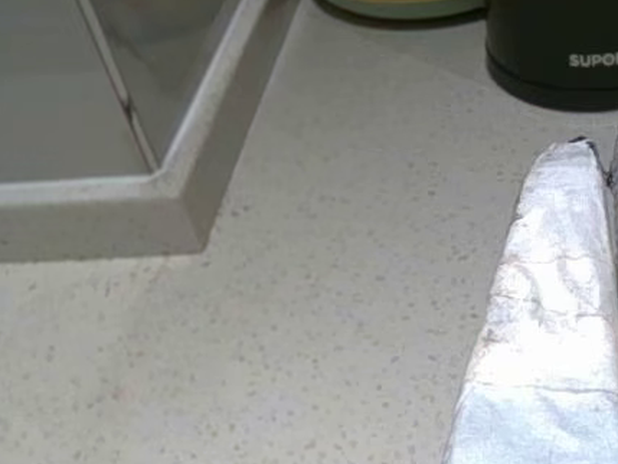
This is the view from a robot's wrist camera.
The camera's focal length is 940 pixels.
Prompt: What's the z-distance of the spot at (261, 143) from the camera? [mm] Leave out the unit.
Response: 596

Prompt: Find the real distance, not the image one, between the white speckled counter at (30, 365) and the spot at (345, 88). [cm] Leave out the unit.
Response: 25.9

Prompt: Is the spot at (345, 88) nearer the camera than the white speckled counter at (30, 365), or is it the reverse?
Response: white speckled counter at (30, 365)

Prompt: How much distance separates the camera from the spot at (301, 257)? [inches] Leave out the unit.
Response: 20.1

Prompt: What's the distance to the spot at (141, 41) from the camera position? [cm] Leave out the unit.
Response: 50.7

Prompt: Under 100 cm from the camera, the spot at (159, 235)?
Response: Yes.

